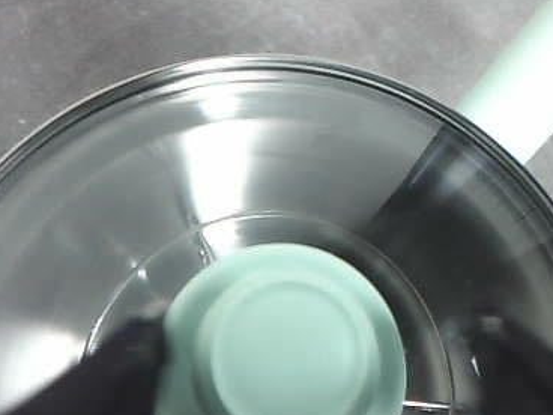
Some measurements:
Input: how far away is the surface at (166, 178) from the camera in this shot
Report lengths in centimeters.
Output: 17.9 centimeters
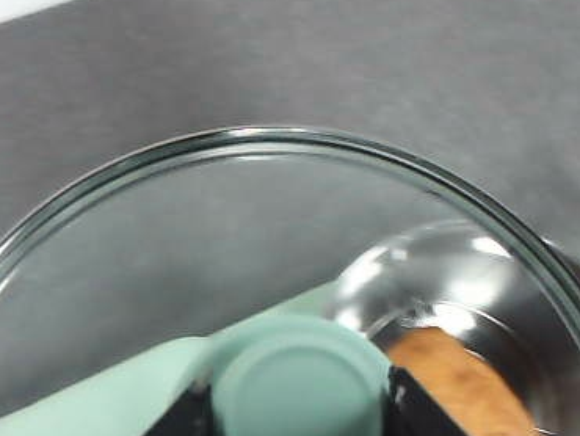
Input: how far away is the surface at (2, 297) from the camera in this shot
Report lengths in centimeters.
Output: 15.9 centimeters
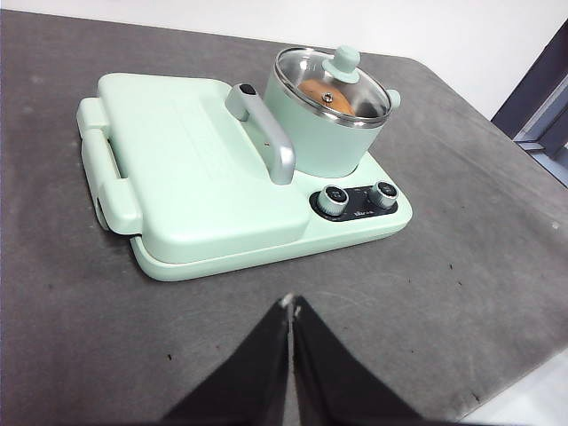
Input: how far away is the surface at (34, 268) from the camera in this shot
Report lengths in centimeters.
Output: 36.4 centimeters
